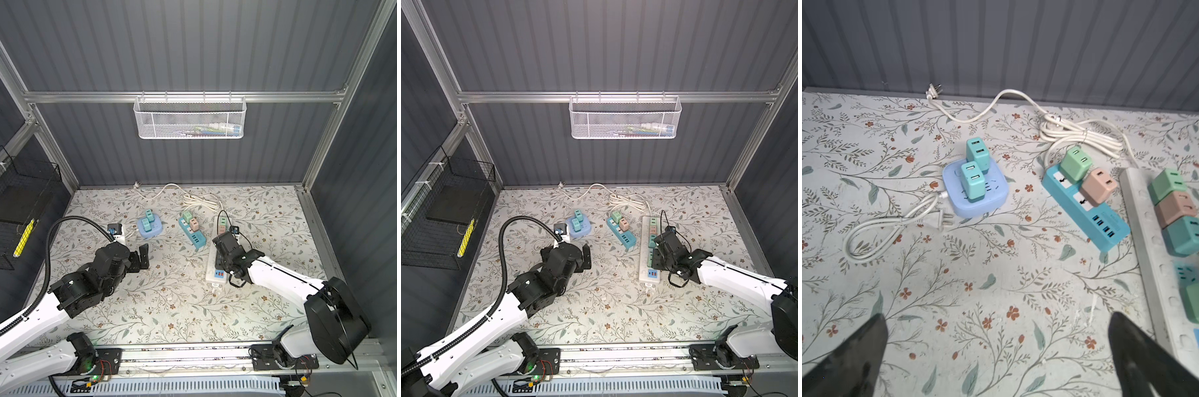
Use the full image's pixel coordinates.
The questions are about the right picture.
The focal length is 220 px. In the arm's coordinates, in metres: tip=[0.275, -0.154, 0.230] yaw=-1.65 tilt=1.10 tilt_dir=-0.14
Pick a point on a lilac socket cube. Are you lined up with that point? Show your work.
Lilac socket cube: at (980, 205)
Going straight down, the gripper lands at: (974, 358)
Gap right in the image ≈ -0.003 m
Gap up in the image ≈ 0.184 m
Image right, in the arm's axes = (cos(yaw), sin(yaw)) = (cos(-1.65), sin(-1.65)) = (-0.079, -0.997)
Image up, in the arm's axes = (-sin(yaw), cos(yaw)) = (0.997, -0.079)
Move = gap right × image right + gap up × image up = -0.003 × (-0.079, -0.997) + 0.184 × (0.997, -0.079) = (0.184, -0.012) m
Goal = tip + move = (0.275, -0.154) + (0.184, -0.012) = (0.459, -0.166) m
Distance to move = √(0.184² + (-0.012)²) = 0.184 m
Lined up (within 0.02 m)? 0.184 ≥ 0.02, so no
